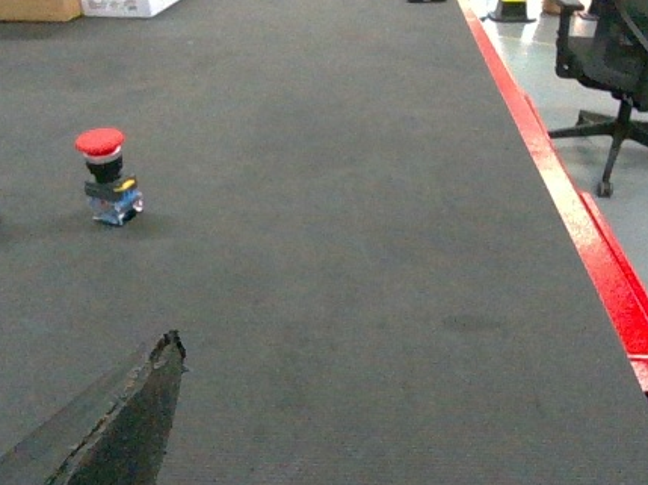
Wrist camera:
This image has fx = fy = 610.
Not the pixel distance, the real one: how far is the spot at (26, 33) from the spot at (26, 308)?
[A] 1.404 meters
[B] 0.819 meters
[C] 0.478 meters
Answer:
B
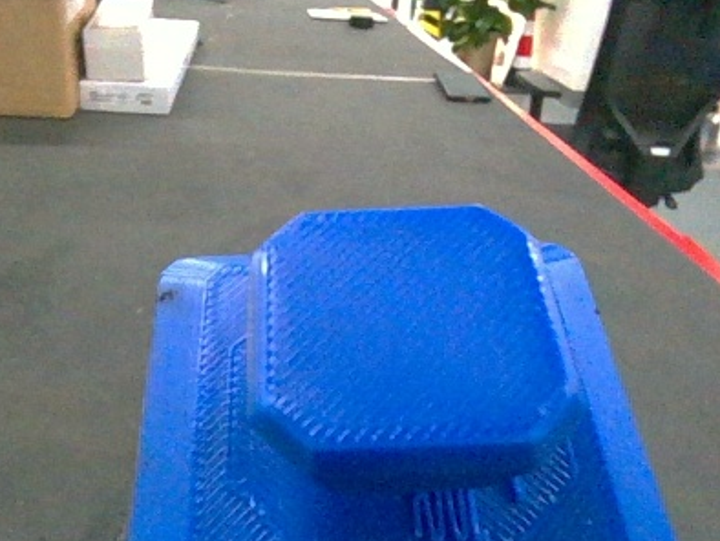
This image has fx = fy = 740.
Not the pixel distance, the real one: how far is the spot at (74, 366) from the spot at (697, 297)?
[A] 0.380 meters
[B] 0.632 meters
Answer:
B
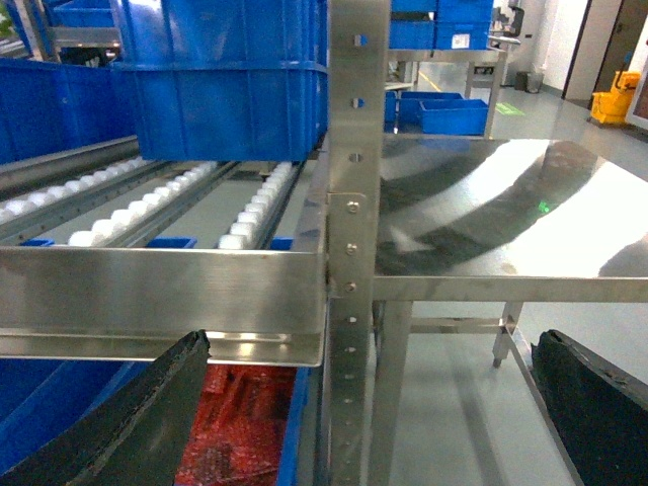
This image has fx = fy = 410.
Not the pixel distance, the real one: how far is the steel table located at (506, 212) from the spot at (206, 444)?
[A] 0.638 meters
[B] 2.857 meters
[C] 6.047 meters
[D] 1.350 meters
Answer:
A
